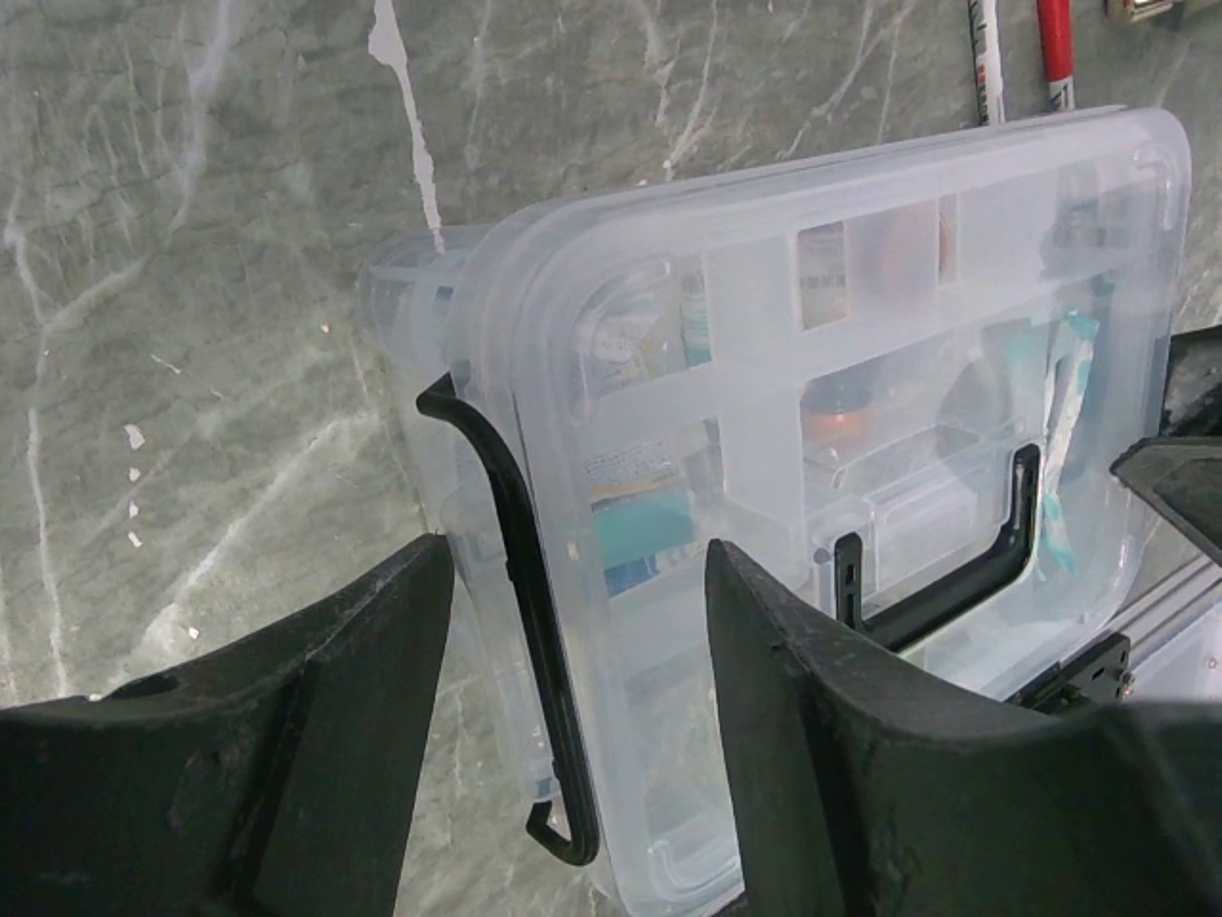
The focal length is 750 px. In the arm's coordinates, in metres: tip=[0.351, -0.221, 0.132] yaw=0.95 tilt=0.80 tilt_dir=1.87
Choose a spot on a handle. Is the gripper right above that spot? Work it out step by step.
Handle: pixel (982, 577)
Where the gripper would land: (615, 557)
Offset right in the picture ≈ 0.110 m
Offset up in the picture ≈ -0.027 m
Picture right, in the arm's axes = (cos(yaw), sin(yaw)) = (cos(0.95), sin(0.95)) = (0.582, 0.813)
Picture up, in the arm's axes = (-sin(yaw), cos(yaw)) = (-0.813, 0.582)
Move = offset right × picture right + offset up × picture up = 0.110 × (0.582, 0.813) + (-0.027) × (-0.813, 0.582) = (0.086, 0.074) m
Goal = tip + move = (0.351, -0.221) + (0.086, 0.074) = (0.437, -0.147) m
Distance to move = √(0.086² + 0.074²) = 0.113 m
Lined up (within 0.02 m)? 0.113 ≥ 0.02, so no
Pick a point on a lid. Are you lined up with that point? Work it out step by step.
Lid: pixel (892, 352)
Where the gripper would land: (615, 557)
Offset right in the picture ≈ 0.066 m
Offset up in the picture ≈ 0.037 m
Picture right, in the arm's axes = (cos(yaw), sin(yaw)) = (cos(0.95), sin(0.95)) = (0.582, 0.813)
Picture up, in the arm's axes = (-sin(yaw), cos(yaw)) = (-0.813, 0.582)
Move = offset right × picture right + offset up × picture up = 0.066 × (0.582, 0.813) + 0.037 × (-0.813, 0.582) = (0.008, 0.075) m
Goal = tip + move = (0.351, -0.221) + (0.008, 0.075) = (0.359, -0.146) m
Distance to move = √(0.008² + 0.075²) = 0.075 m
Lined up (within 0.02 m)? 0.075 ≥ 0.02, so no
